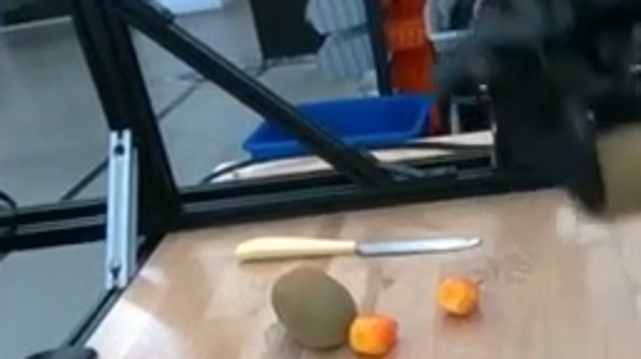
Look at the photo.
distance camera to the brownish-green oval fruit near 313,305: 55.6 centimetres.
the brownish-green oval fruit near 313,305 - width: 6.3 centimetres.
